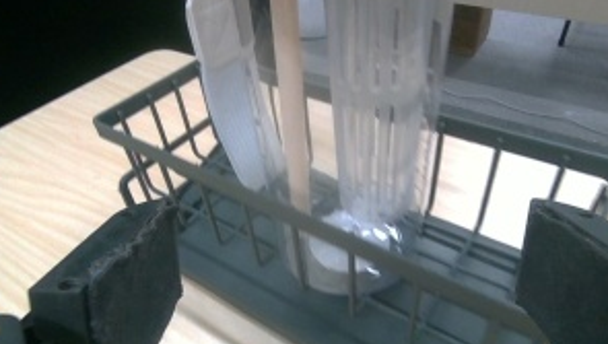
> What's farther from the viewpoint: pixel (421,272) or pixel (592,83)? Reply in plain English.
When pixel (421,272) and pixel (592,83) are compared by camera distance, the farther is pixel (592,83).
> Need depth of pixel (184,242) from the camera. Reply in plain English.
The camera depth at pixel (184,242) is 11.2 inches.
> How far do you reckon pixel (602,287) is from pixel (184,242)? Reply in plain English.
Going straight from pixel (602,287) to pixel (184,242) covers 9.7 inches.
> How far away from the viewer does pixel (495,217) sit? Reply in plain English.
In camera coordinates, pixel (495,217) has a depth of 11.8 inches.
> Can you tell how far pixel (9,289) is from the camera? Reply in plain English.
Relative to the camera, pixel (9,289) sits at a depth of 11.2 inches.
> What is the depth value of pixel (602,287)? Reply in plain English.
Relative to the camera, pixel (602,287) sits at a depth of 2.8 inches.
